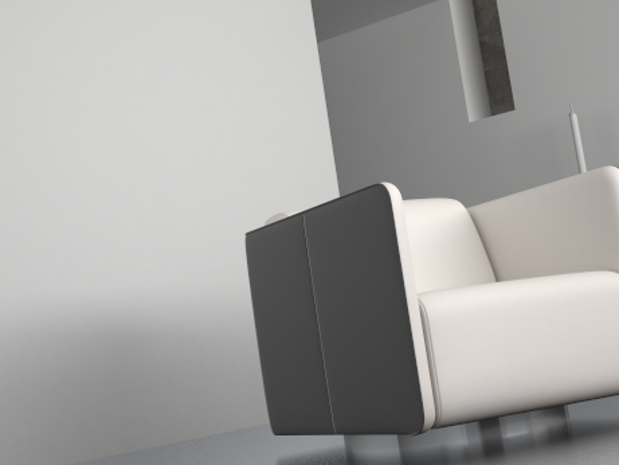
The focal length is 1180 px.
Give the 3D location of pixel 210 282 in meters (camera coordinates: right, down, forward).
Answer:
(-0.42, 0.21, 5.04)

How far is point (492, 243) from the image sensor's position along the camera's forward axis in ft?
12.0

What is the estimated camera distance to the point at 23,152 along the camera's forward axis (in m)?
4.37

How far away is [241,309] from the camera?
5165mm

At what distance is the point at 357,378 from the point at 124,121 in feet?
7.00

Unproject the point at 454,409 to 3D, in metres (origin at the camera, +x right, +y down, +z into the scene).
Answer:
(0.35, 0.42, 2.84)

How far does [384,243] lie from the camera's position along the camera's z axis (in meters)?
2.88

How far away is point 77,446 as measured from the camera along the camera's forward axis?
4.34 metres

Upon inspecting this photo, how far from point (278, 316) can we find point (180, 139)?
181 centimetres

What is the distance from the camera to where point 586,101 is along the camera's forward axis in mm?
6565

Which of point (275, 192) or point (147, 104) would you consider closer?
point (147, 104)

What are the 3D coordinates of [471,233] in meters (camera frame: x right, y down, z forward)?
(0.50, 0.00, 3.69)

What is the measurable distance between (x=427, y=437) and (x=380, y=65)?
15.2 ft

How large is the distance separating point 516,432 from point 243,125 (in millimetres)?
2666

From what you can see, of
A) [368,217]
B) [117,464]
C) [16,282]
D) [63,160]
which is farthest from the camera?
[63,160]

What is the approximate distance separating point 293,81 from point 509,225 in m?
2.38

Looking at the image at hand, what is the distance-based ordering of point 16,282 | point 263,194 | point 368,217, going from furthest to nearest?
point 263,194 > point 16,282 > point 368,217

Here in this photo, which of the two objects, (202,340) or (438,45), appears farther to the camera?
(438,45)

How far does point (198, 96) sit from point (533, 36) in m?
2.43

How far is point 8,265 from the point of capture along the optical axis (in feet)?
13.9

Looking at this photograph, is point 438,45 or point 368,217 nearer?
point 368,217

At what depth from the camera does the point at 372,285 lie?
9.65ft

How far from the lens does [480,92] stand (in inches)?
283
